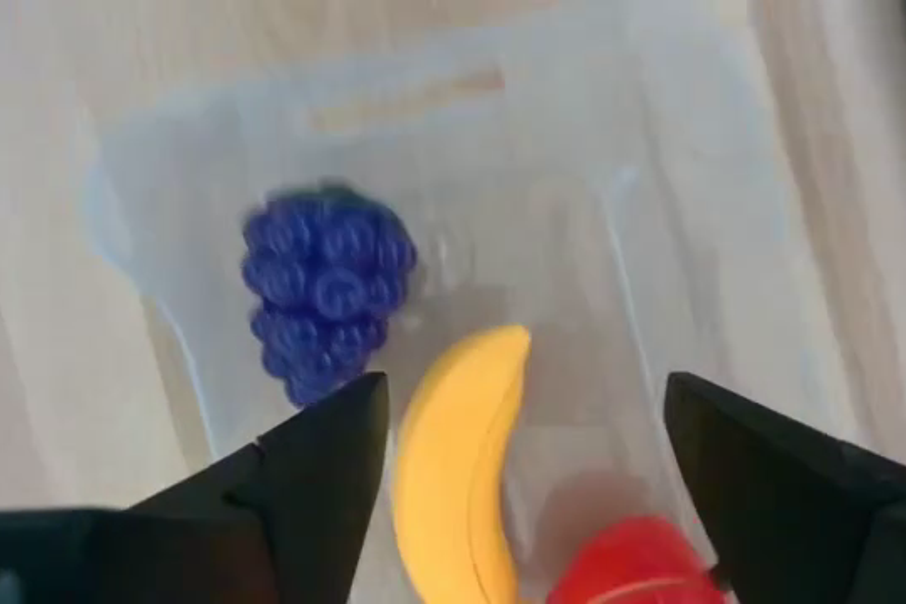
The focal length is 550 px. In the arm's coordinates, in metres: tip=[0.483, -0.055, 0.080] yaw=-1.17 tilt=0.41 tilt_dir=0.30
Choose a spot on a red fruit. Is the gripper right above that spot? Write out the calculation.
Red fruit: at (636, 567)
Where the gripper would land: (509, 382)
Error right in the picture ≈ 0.035 m
Error up in the picture ≈ -0.051 m
Picture right, in the arm's axes = (cos(yaw), sin(yaw)) = (cos(-1.17), sin(-1.17)) = (0.390, -0.921)
Picture up, in the arm's axes = (-sin(yaw), cos(yaw)) = (0.921, 0.390)
Move = error right × picture right + error up × picture up = 0.035 × (0.390, -0.921) + (-0.051) × (0.921, 0.390) = (-0.033, -0.052) m
New position = tip + move = (0.483, -0.055) + (-0.033, -0.052) = (0.450, -0.107) m
Distance to move = √((-0.033)² + (-0.052)²) = 0.062 m
Lined up (within 0.02 m)? 0.062 ≥ 0.02, so no
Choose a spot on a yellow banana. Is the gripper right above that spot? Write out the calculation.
Yellow banana: at (468, 395)
Where the gripper would land: (509, 382)
Error right in the picture ≈ -0.012 m
Error up in the picture ≈ -0.003 m
Picture right, in the arm's axes = (cos(yaw), sin(yaw)) = (cos(-1.17), sin(-1.17)) = (0.390, -0.921)
Picture up, in the arm's axes = (-sin(yaw), cos(yaw)) = (0.921, 0.390)
Move = error right × picture right + error up × picture up = -0.012 × (0.390, -0.921) + (-0.003) × (0.921, 0.390) = (-0.007, 0.010) m
New position = tip + move = (0.483, -0.055) + (-0.007, 0.010) = (0.476, -0.045) m
Distance to move = √((-0.007)² + 0.010²) = 0.012 m
Lined up (within 0.02 m)? 0.012 < 0.02, so yes
